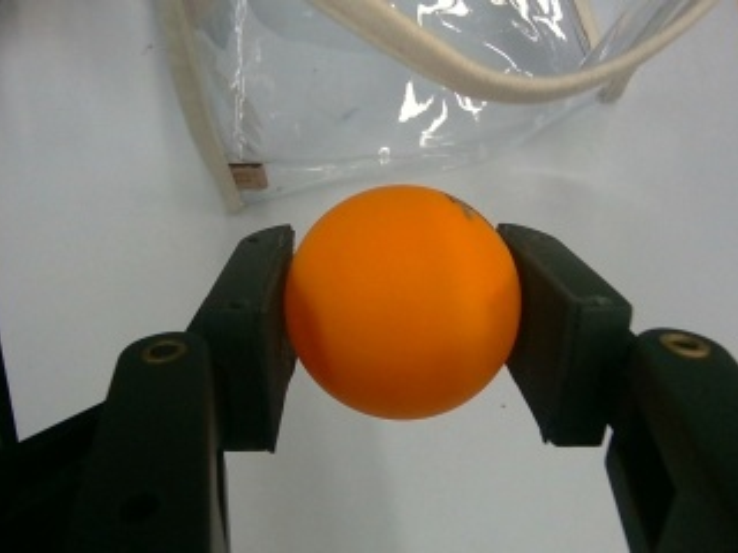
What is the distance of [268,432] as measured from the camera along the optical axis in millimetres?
82

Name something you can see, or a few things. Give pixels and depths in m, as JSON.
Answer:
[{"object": "orange ball", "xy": [402, 300], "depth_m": 0.083}]

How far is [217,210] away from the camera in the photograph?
31.1 centimetres

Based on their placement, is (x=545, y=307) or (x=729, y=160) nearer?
(x=545, y=307)

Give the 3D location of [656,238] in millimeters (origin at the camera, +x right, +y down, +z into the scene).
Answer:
(172, -23, 303)

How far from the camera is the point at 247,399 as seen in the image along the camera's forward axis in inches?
3.13

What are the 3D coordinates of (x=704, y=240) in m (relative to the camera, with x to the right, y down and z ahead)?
(0.201, -0.021, 0.302)

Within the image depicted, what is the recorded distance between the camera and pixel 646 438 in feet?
0.229

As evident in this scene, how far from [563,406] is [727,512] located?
1.32 inches

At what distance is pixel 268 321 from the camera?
8.0cm

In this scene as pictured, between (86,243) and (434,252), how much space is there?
0.295 m

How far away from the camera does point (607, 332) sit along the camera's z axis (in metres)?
0.076

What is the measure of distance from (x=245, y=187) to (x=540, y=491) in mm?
246

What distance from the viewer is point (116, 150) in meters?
0.316

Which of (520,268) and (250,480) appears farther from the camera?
(250,480)

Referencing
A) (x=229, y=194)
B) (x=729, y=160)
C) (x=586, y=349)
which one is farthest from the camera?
(x=729, y=160)

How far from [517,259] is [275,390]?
5.1 cm

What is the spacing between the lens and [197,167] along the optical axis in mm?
314
